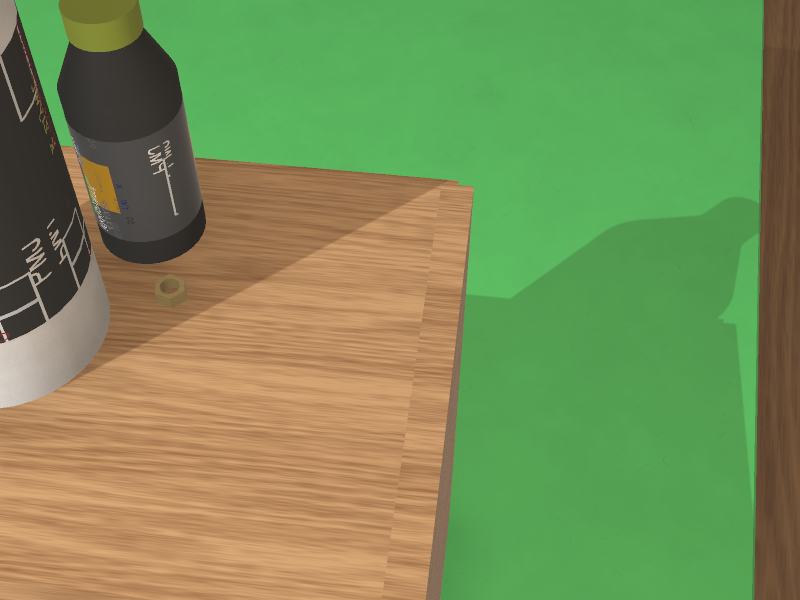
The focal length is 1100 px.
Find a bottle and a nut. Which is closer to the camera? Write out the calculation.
Bottle: pixel (129, 132), depth ≈ 44.3 cm
Nut: pixel (170, 284), depth ≈ 49.1 cm
Depths: 44.3 < 49.1
Answer: bottle
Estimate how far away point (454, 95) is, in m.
1.088
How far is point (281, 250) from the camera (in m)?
0.509
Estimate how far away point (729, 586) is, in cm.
75.6
